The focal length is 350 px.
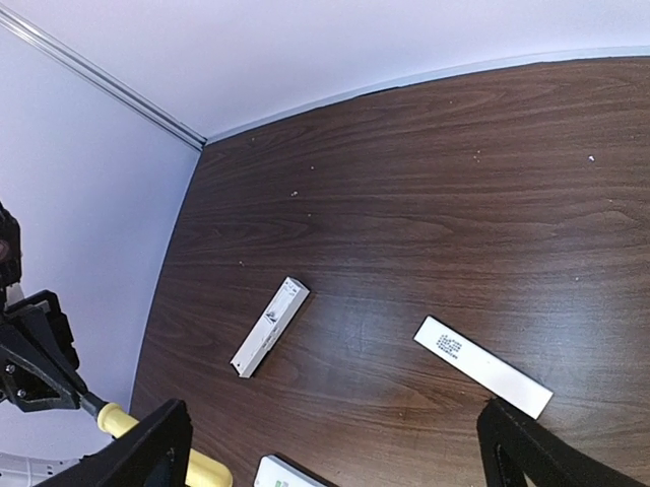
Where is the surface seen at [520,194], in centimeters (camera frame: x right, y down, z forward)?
(20.6, -5.0, 33.2)

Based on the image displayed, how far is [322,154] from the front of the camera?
0.530m

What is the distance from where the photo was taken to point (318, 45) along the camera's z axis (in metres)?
0.486

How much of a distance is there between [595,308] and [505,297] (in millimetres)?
93

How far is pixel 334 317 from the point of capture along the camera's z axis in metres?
0.410

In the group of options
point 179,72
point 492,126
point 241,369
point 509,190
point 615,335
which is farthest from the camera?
point 179,72

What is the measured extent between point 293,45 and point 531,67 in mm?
364

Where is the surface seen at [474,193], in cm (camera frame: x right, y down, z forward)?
(16.3, -5.4, 36.4)

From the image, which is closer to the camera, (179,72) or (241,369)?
(241,369)

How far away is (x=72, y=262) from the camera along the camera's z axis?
1.887 feet

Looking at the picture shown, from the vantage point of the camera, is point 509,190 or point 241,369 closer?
point 509,190

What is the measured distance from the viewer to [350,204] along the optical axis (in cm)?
45.9

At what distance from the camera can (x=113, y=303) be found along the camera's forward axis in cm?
64.7

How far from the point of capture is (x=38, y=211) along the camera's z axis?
515 millimetres

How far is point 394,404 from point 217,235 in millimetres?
432

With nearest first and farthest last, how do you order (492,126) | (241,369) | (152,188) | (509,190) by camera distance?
1. (509,190)
2. (492,126)
3. (241,369)
4. (152,188)

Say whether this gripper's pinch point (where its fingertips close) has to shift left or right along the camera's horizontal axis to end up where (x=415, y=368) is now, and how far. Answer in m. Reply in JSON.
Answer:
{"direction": "right", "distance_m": 0.087}

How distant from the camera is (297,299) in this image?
43.4 cm

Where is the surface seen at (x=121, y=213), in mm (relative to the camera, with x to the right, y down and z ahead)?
(-465, -61, 673)

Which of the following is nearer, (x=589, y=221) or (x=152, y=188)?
(x=589, y=221)

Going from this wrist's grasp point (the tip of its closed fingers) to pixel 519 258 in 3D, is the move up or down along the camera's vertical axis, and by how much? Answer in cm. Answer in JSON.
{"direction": "up", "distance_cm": 3.7}

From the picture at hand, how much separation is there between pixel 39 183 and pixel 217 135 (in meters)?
0.432

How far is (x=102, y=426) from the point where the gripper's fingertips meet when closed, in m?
0.144

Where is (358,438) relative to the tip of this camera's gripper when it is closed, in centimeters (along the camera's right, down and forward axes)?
(2.9, 16.1, 24.1)

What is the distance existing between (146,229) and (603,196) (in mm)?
838

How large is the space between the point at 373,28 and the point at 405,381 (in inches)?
18.35

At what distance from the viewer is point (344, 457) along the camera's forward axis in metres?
0.332
